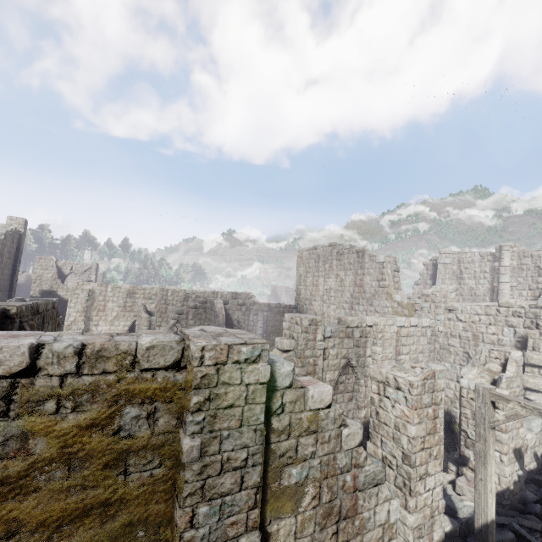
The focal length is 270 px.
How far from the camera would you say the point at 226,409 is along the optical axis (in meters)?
4.26

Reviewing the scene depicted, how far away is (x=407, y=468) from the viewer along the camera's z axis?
6.48m

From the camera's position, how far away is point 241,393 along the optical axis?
4.39 metres

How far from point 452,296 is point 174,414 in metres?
17.4

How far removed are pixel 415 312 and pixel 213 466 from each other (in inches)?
657

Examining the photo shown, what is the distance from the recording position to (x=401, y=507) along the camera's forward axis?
6.51 metres

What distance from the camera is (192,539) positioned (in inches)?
155

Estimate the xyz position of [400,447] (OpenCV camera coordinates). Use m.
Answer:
(3.20, 4.35, 6.68)

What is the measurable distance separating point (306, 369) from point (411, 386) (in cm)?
500

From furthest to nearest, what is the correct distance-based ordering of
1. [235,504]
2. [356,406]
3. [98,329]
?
[98,329]
[356,406]
[235,504]

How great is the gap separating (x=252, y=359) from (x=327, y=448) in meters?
2.86

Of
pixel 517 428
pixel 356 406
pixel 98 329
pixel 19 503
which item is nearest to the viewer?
pixel 19 503

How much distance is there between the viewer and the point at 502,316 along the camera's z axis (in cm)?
1350

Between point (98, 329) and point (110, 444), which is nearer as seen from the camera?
point (110, 444)

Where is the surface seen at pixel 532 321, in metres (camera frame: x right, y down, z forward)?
(12.05, 2.32, 12.50)

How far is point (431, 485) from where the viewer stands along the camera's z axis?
6.70 m

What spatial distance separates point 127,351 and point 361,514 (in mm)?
6209

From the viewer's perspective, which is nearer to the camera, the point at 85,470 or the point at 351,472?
the point at 85,470

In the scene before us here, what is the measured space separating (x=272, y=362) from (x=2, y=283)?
2903 cm

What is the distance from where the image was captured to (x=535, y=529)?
7.96 metres

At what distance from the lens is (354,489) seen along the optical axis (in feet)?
19.4

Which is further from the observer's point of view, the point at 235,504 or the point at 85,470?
the point at 235,504

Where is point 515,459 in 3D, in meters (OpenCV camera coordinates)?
(7.91, 6.10, 8.77)
